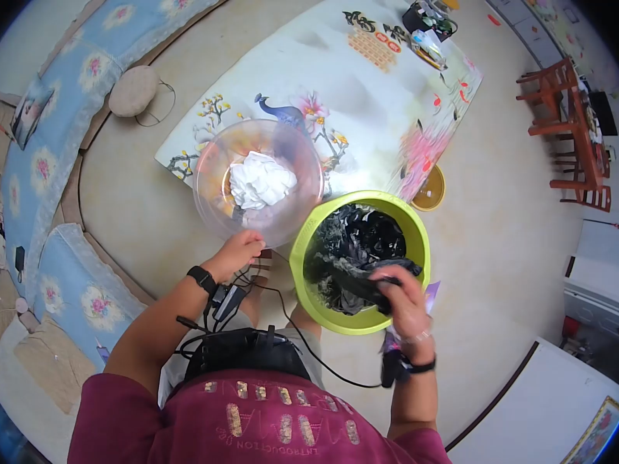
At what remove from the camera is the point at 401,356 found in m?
0.308

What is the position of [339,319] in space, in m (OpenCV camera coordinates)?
(0.088, 0.252, 0.657)

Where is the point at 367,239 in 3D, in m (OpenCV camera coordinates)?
(0.167, 0.022, 0.677)

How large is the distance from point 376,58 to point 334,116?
0.345 metres

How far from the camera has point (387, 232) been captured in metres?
0.681

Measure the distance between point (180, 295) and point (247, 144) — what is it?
53.3cm

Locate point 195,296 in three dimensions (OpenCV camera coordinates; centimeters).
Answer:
(-17.6, 9.8, 32.9)

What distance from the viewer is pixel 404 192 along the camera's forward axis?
78.8 centimetres

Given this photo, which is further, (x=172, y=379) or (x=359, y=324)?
(x=359, y=324)

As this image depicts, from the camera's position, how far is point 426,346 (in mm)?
299

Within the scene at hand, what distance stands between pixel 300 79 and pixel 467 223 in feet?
4.700

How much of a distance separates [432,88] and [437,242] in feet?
3.180

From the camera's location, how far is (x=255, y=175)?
2.160ft

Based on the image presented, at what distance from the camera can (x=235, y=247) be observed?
0.416 meters

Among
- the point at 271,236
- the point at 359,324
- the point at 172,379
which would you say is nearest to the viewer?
the point at 172,379

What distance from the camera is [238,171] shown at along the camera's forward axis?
0.656 meters

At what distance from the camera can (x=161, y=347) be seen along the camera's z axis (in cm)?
26.1

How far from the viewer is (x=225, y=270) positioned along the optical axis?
37.8 centimetres

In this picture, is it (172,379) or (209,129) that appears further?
(209,129)

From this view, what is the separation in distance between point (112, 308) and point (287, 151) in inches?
36.51

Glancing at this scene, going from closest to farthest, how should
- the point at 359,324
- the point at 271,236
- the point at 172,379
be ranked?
the point at 172,379
the point at 359,324
the point at 271,236

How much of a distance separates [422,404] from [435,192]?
1.018 meters
